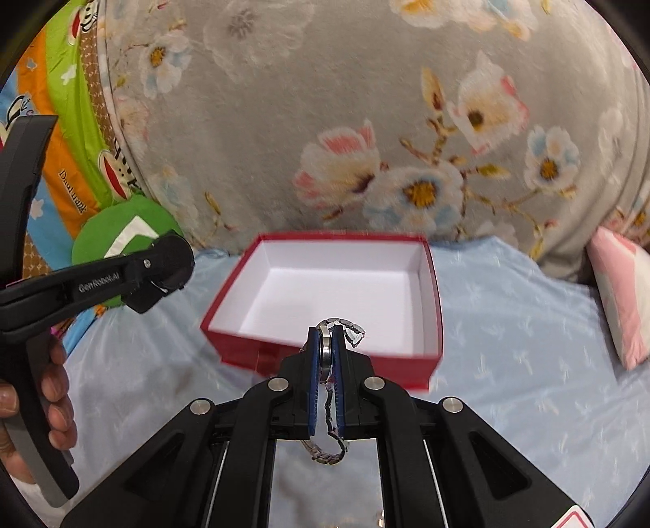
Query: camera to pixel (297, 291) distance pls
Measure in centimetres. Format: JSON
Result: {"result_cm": 48.4}
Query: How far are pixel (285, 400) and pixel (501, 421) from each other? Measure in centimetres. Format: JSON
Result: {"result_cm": 34.1}
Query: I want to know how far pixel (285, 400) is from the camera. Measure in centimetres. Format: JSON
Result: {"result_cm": 7.1}
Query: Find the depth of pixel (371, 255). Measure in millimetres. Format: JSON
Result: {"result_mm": 473}
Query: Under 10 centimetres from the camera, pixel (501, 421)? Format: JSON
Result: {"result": false}
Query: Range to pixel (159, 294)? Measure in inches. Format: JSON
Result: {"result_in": 6.7}
